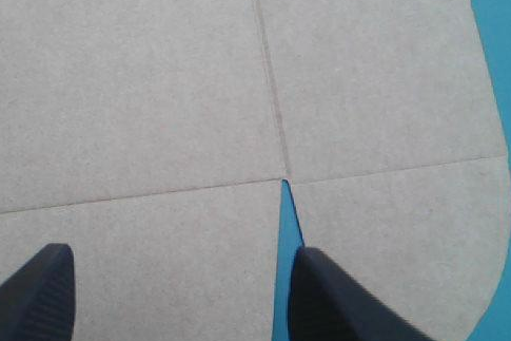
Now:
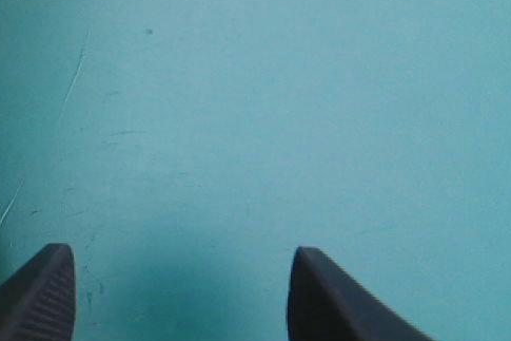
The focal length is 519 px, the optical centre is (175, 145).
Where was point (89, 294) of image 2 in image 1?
[97, 284]
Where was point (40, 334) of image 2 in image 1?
on the gripper
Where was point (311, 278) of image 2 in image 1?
on the gripper
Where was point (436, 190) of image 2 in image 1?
[470, 171]
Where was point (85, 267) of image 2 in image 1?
[93, 256]
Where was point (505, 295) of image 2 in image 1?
out of view
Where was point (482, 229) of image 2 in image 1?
out of view
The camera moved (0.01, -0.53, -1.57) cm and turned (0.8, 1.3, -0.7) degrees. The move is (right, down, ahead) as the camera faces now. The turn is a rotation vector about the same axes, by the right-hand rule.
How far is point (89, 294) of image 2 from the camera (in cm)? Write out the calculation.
Same point in image 1: (97, 284)
Lens distortion: small
Without the rotation = (97, 284) rotated by (-0.8, -1.3, 0.7) degrees = (83, 291)
Shift in x = 83 - 89 = -6 px, too small to triangulate
Depth ≈ 23.3 cm
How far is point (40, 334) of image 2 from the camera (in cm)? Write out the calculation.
Same point in image 1: it moves with the camera, so can't triangulate
Depth ≈ 9.6 cm
